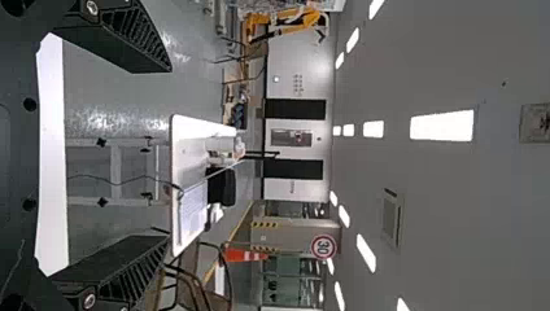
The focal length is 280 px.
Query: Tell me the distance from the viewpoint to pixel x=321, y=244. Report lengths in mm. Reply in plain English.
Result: The z-distance from the camera to pixel x=321, y=244 is 4912 millimeters.
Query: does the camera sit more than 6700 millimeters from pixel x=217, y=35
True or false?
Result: false
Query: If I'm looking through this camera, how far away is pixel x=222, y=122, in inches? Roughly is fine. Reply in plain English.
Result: In camera coordinates, pixel x=222, y=122 has a depth of 184 inches.
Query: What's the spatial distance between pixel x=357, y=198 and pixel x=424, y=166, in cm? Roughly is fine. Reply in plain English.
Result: Going straight from pixel x=357, y=198 to pixel x=424, y=166 covers 322 centimeters.
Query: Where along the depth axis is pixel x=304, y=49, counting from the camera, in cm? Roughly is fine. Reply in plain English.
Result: From the lens, pixel x=304, y=49 is about 894 centimeters away.
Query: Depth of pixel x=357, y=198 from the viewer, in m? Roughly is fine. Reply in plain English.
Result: The distance from the camera to pixel x=357, y=198 is 6.37 meters.
